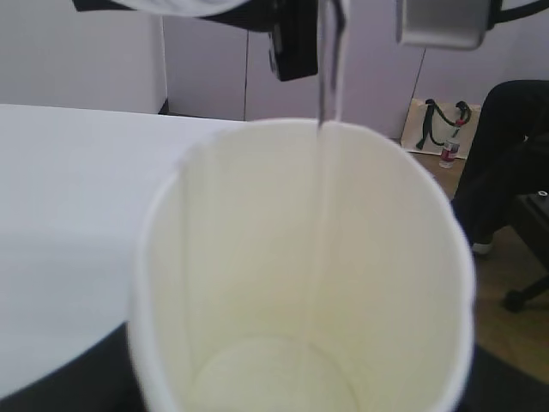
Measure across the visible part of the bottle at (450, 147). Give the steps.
Real span ~ 24.7 cm
Edge pixels: (444, 167), (460, 120)
Apparent span = sqrt((460 - 444)**2 + (167 - 120)**2) = 50 px
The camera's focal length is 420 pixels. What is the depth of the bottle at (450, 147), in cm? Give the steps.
Distance from the camera = focal length * real span / apparent span = 420 * 24.7 / 50 = 207.5 cm
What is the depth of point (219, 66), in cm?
188.7
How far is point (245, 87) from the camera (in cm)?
195.6
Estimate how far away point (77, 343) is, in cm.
22.0
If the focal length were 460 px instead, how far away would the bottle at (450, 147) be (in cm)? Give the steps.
Distance from the camera = focal length * real span / apparent span = 460 * 24.7 / 50 = 227.2 cm
